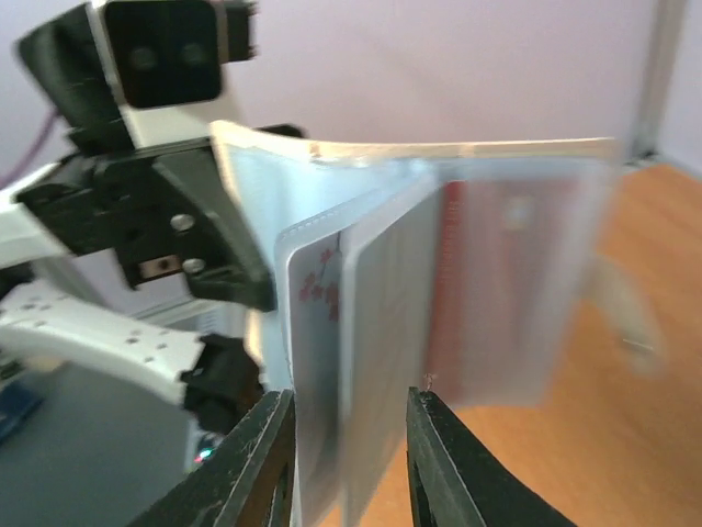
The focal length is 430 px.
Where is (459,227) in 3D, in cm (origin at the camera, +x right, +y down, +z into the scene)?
(2.6, -0.8, 10.0)

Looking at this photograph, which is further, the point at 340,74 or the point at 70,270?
the point at 70,270

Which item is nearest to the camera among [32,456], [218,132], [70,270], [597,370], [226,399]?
[218,132]

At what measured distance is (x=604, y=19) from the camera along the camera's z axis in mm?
633

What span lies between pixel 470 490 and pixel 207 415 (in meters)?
0.428

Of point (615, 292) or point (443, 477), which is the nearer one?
point (443, 477)

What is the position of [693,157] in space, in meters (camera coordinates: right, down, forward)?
(0.569, -0.169, 0.701)

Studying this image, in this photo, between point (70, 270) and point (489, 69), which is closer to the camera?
point (489, 69)

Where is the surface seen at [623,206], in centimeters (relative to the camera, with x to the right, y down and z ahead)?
(43.2, -8.4, 67.0)

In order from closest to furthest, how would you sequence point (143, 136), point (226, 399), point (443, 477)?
point (443, 477)
point (143, 136)
point (226, 399)

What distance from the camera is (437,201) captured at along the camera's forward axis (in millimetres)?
97

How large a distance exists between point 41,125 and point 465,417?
0.647 metres

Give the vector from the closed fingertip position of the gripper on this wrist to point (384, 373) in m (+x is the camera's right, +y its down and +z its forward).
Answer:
(0.009, -0.005, 0.013)

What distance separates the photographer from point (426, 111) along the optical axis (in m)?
0.662

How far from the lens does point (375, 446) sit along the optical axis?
4.63 inches

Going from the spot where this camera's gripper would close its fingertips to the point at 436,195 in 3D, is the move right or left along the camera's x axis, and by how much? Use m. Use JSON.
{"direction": "right", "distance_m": 0.019}

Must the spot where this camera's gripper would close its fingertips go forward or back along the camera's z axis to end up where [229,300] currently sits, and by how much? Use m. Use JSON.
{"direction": "forward", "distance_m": 0.079}

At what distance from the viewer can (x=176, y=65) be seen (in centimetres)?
16.2

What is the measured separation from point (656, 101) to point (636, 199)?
18.9 centimetres

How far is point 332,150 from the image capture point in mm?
106

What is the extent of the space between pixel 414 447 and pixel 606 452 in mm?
437

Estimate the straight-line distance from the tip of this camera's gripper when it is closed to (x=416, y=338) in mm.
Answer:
25

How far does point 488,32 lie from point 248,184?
0.603 meters

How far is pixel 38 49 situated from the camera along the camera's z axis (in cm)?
22.0

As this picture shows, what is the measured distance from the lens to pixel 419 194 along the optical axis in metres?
0.096

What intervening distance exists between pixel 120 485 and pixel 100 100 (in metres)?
0.495

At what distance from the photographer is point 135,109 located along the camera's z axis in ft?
0.544
